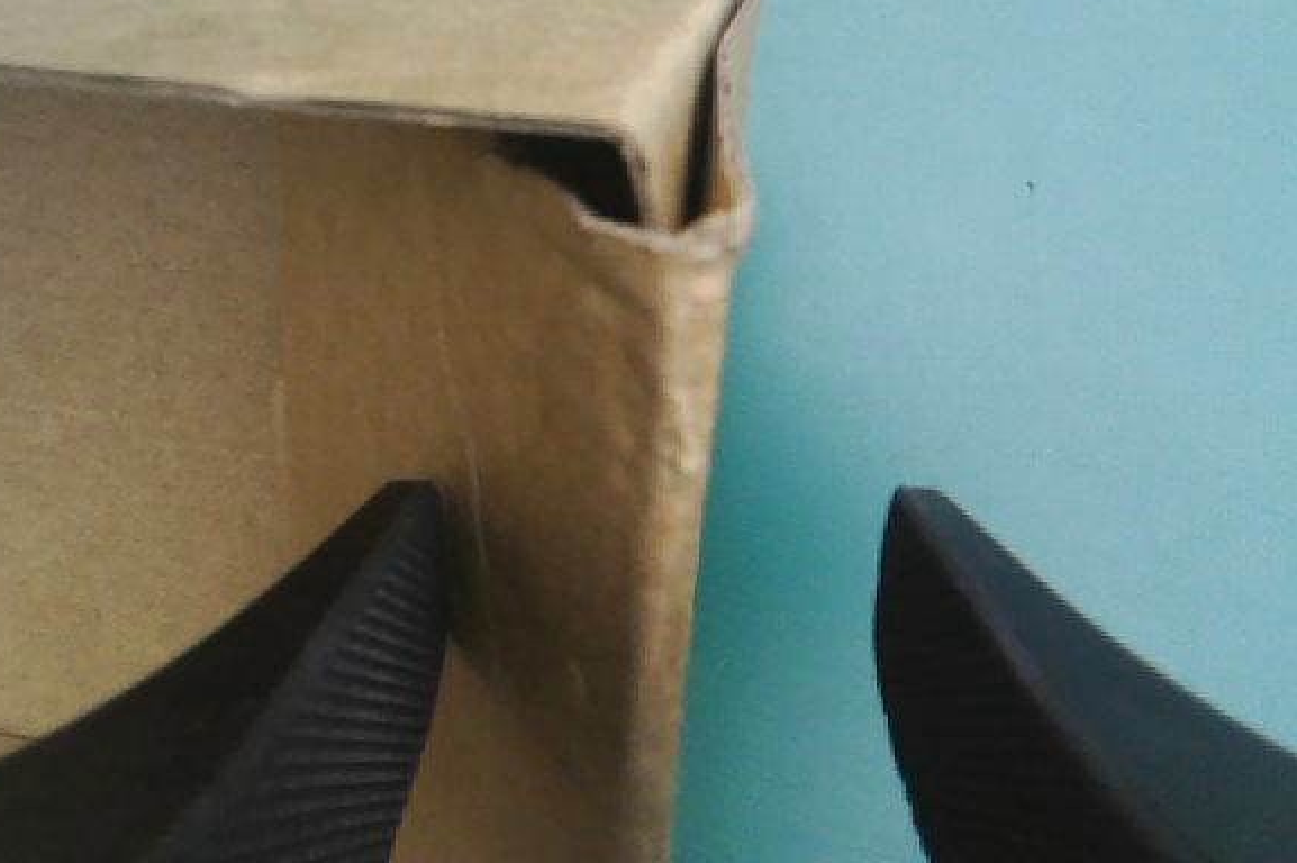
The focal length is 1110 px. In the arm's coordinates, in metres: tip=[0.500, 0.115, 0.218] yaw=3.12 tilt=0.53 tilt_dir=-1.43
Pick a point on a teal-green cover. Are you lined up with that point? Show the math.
Teal-green cover: pixel (1057, 122)
Spot straight below the gripper: (705, 507)
Gap right in the image ≈ 0.077 m
Gap up in the image ≈ 0.087 m
Image right, in the arm's axes = (cos(yaw), sin(yaw)) = (cos(3.12), sin(3.12)) = (-1.000, 0.022)
Image up, in the arm's axes = (-sin(yaw), cos(yaw)) = (-0.022, -1.000)
Move = gap right × image right + gap up × image up = 0.077 × (-1.000, 0.022) + 0.087 × (-0.022, -1.000) = (-0.079, -0.085) m
Goal = tip + move = (0.500, 0.115) + (-0.079, -0.085) = (0.421, 0.030) m
Distance to move = √((-0.079)² + (-0.085)²) = 0.116 m
Lined up (within 0.02 m)? 0.116 ≥ 0.02, so no
